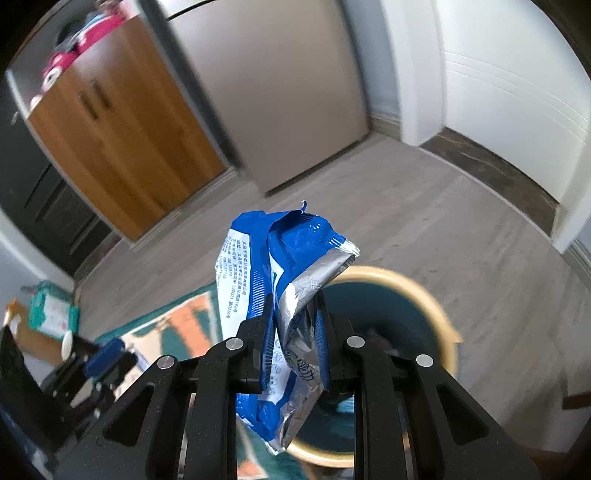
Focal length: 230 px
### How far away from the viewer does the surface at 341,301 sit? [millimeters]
333mm.

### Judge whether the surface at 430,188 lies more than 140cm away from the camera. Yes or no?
No

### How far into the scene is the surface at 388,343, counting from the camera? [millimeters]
It's about 369mm away.

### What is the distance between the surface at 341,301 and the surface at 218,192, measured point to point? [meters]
Around 0.853m, point to point.

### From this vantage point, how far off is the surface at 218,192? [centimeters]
99.5cm from the camera.

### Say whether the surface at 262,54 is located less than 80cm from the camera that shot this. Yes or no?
Yes

